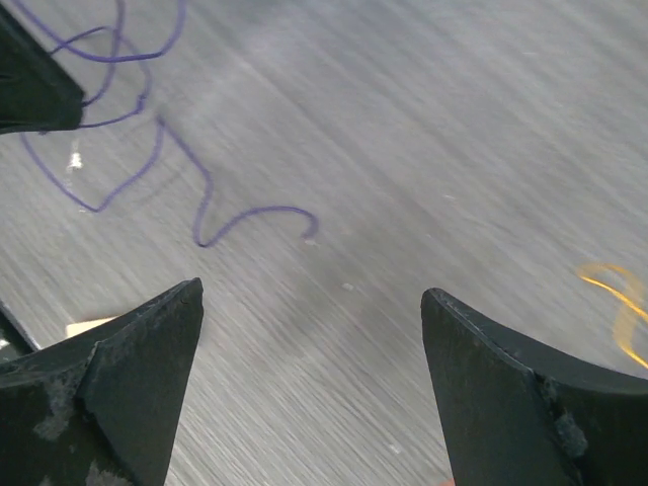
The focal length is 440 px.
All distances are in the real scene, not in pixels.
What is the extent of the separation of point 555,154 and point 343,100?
0.13m

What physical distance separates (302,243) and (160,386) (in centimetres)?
15.9

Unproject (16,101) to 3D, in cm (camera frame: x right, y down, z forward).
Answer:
(-12.5, -5.7, 17.4)

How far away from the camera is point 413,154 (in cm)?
25.9

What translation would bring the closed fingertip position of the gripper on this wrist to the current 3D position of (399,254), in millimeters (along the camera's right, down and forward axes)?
(49, -11, 106)

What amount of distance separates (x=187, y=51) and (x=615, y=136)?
263 millimetres

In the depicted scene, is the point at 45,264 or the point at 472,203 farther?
the point at 45,264

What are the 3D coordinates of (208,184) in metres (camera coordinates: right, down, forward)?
(-0.073, -0.036, 0.273)

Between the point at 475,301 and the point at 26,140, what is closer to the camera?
the point at 475,301

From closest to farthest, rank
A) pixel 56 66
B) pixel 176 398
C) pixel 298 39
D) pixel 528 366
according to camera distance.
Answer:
1. pixel 528 366
2. pixel 176 398
3. pixel 56 66
4. pixel 298 39

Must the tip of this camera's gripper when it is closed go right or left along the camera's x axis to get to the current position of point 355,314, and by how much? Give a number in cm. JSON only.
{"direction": "right", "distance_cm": 2.3}

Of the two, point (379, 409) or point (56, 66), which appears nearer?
point (56, 66)

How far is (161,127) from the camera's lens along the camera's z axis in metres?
0.28

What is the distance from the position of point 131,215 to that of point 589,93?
0.934 ft

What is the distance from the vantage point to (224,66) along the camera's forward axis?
0.28 metres

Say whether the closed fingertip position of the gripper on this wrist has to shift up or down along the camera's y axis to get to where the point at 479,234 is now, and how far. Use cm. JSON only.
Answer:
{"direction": "up", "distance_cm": 2.2}

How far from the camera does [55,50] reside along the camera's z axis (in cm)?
29.3

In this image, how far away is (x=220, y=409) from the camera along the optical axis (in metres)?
0.26

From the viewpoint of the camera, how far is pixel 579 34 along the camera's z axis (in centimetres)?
25.3

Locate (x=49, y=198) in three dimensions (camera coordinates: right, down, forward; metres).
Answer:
(-0.182, -0.029, 0.285)

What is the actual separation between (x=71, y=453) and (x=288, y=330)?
190 mm

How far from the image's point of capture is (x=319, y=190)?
0.26 m

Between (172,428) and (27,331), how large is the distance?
21.8cm

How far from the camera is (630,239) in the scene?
0.24 metres

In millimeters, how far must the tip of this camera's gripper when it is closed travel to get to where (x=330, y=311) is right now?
111

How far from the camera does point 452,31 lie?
0.26m

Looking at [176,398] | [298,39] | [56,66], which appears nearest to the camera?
[176,398]
